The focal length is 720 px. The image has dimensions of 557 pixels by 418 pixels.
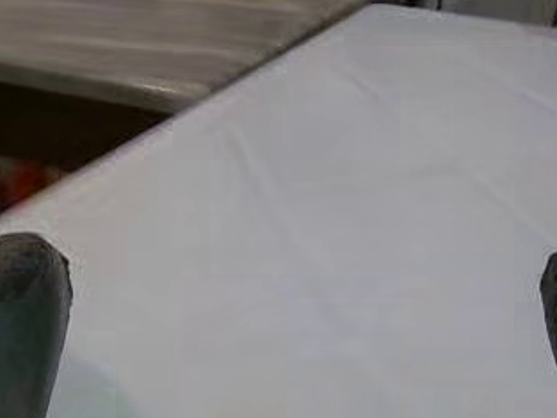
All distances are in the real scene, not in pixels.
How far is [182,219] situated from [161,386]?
107mm

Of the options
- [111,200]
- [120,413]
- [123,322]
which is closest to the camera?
[120,413]

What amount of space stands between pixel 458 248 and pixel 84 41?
0.365 metres

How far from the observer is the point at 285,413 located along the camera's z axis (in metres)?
0.207

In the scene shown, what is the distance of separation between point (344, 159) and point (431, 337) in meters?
0.152

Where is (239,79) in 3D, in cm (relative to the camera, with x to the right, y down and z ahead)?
(-2.8, -9.0, 50.5)

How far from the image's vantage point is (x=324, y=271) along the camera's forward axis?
27.6cm

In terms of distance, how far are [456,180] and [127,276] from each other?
17.2 centimetres

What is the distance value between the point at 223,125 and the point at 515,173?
0.161 metres

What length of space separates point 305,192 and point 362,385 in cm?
13.3

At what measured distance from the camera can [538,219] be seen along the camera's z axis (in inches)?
12.61

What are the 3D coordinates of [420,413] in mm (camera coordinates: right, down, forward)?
(42, 60, 209)

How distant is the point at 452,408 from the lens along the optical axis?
0.211 meters

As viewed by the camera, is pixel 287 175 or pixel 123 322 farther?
pixel 287 175

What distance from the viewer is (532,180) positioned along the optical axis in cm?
35.7

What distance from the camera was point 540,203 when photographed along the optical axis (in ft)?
1.099

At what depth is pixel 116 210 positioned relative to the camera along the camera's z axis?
1.033 ft

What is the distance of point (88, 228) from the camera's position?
301 mm

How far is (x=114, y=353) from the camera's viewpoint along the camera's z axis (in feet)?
0.750

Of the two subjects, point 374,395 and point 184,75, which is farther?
point 184,75

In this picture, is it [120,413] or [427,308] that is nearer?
[120,413]

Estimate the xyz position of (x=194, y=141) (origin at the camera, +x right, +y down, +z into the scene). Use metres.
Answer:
(-0.045, -0.036, 0.389)

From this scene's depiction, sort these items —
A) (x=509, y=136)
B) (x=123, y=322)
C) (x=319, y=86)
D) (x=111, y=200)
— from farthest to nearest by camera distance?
(x=319, y=86) → (x=509, y=136) → (x=111, y=200) → (x=123, y=322)
